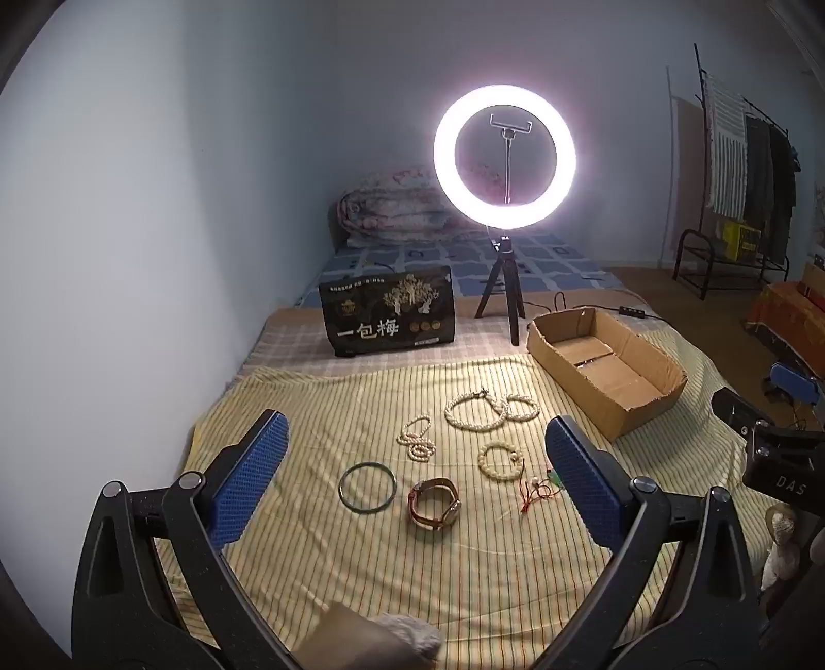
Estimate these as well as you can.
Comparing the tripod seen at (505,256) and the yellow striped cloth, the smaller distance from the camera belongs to the yellow striped cloth.
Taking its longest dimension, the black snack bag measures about 24 centimeters.
